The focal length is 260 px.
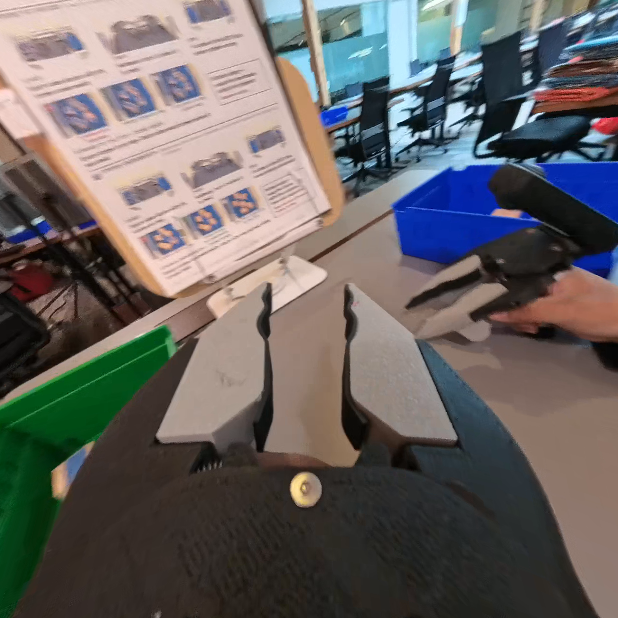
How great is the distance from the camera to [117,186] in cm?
30.6

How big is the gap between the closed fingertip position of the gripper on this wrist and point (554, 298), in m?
0.250

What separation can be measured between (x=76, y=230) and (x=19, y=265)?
223.9 cm

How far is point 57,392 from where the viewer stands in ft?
1.031

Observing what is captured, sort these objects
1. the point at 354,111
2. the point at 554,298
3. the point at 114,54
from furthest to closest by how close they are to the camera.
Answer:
the point at 354,111 → the point at 114,54 → the point at 554,298

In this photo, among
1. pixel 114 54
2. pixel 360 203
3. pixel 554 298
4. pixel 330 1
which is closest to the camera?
pixel 554 298

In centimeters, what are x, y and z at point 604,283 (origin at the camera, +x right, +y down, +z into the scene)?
(27.7, -2.4, 24.2)

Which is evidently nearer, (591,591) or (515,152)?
(591,591)

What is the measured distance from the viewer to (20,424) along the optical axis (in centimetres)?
30.6

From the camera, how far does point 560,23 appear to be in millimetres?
1980

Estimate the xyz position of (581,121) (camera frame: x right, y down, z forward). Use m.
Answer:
(1.774, -1.222, 1.690)

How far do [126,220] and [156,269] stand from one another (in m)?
0.065

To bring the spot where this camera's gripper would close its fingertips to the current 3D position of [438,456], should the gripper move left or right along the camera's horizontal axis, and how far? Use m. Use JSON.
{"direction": "right", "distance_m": 0.030}

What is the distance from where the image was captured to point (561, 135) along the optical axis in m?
1.594

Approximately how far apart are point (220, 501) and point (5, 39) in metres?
0.449

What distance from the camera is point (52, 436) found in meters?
0.330

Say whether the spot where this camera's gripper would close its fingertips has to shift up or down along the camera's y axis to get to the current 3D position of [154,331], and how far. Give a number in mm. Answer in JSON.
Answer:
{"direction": "down", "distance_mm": 44}

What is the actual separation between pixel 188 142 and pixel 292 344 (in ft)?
0.998

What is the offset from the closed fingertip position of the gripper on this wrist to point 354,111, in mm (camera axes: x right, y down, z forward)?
(512, -2221, 2782)

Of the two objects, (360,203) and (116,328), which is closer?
(360,203)

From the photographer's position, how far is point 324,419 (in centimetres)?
30.1

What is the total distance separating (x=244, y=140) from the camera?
0.357m

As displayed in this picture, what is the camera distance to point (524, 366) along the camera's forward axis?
0.950 ft

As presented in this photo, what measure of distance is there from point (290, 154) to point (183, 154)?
14.9cm

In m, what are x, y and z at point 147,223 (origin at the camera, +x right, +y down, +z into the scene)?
(-0.203, -0.107, 0.326)

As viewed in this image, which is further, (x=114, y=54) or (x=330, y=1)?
(x=330, y=1)

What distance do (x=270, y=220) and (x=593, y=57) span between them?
5.731 ft
